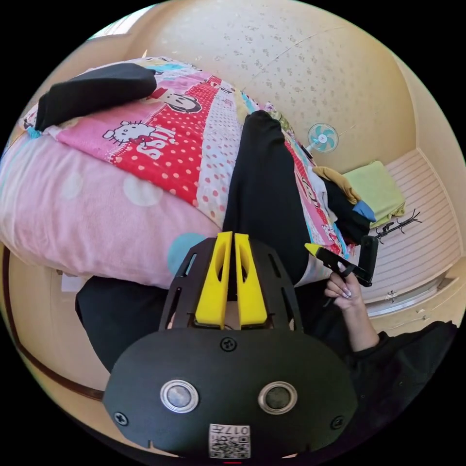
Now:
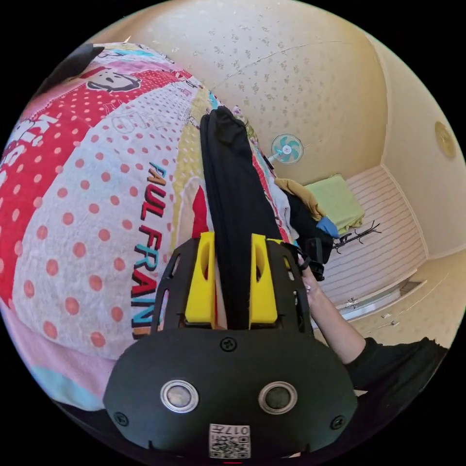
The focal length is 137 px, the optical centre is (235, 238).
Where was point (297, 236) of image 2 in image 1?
[335, 218]
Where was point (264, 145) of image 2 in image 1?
[300, 136]
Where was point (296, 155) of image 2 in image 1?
[332, 143]
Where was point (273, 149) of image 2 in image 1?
[310, 139]
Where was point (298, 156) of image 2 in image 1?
[334, 144]
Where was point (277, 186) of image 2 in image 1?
[315, 173]
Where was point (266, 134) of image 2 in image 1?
[301, 125]
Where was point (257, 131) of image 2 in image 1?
[292, 123]
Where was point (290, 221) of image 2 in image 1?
[327, 204]
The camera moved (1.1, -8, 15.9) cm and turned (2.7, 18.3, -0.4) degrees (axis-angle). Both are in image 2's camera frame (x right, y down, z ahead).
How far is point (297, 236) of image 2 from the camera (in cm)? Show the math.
Same point in image 1: (335, 218)
Lens distortion: too large to triangulate
Depth by eye ≈ 89.2 cm
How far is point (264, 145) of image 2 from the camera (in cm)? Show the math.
Same point in image 1: (300, 136)
Lens distortion: too large to triangulate
Depth by eye ≈ 163.6 cm
